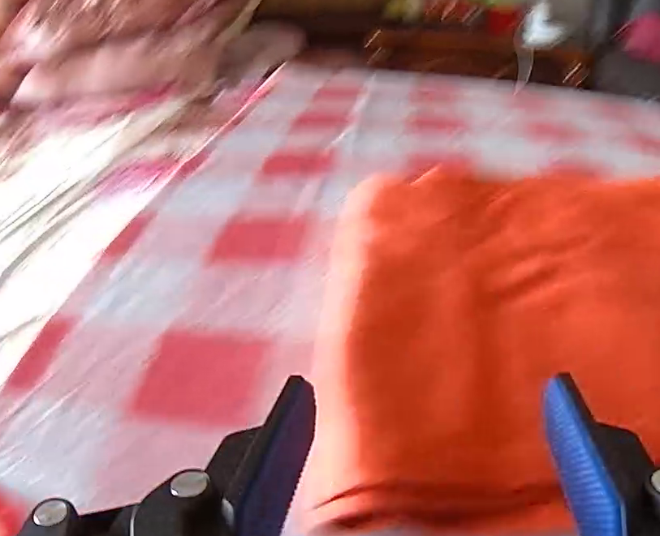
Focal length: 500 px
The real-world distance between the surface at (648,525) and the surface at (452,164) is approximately 35.0cm.
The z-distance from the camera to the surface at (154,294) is 26.5cm.
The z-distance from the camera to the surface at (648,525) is 5.8cm.
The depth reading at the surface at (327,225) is 31.2cm.
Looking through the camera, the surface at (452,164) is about 38.2cm away.
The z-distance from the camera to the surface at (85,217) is 61.0cm.
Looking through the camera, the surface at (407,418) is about 17.4cm away.
